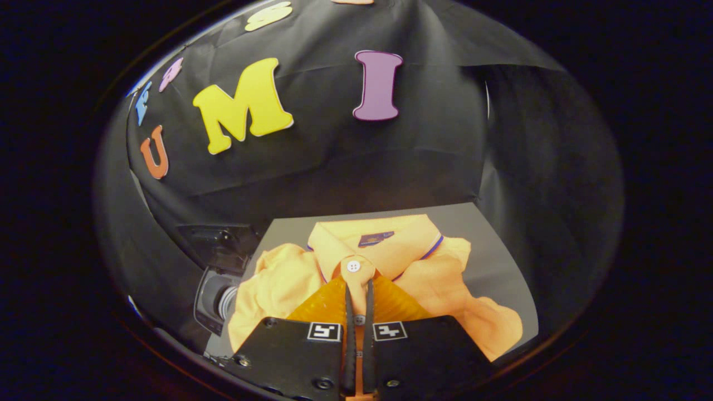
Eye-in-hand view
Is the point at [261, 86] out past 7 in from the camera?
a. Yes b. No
a.

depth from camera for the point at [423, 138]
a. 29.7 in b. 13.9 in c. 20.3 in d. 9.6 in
c.

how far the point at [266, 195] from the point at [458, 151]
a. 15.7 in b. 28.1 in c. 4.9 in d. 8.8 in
b.

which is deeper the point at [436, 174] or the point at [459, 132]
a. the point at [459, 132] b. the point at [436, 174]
b.

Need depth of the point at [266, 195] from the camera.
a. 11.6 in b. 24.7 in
b.

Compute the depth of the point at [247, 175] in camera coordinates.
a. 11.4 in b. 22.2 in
b.

